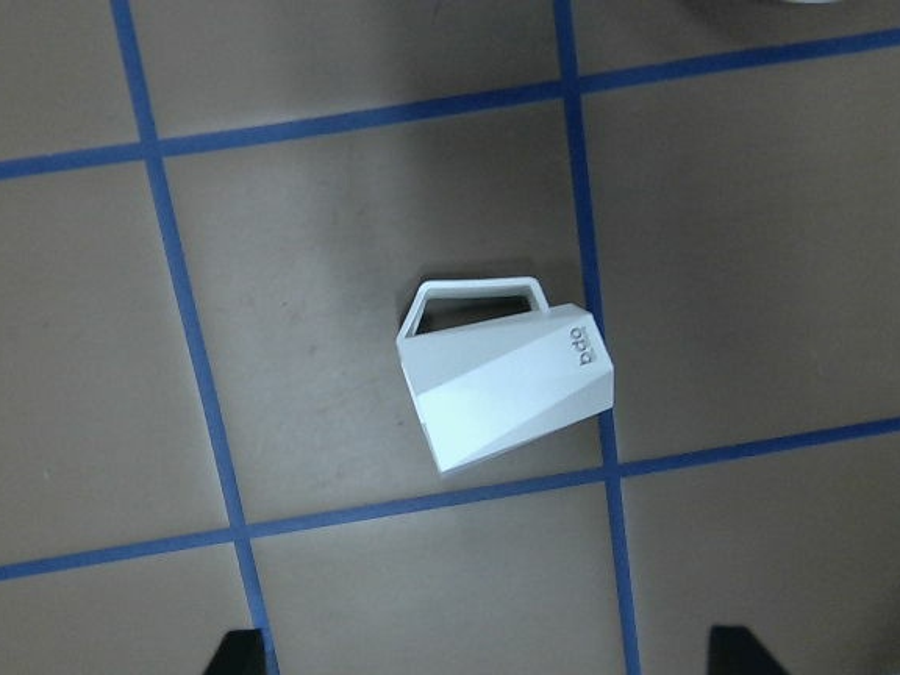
The camera is separated from the cup at (505, 392) by 37.8 cm.
The in-plane displacement between the gripper axis and the cup at (505, 392) amounts to 2.5 cm to the right and 2.6 cm up.
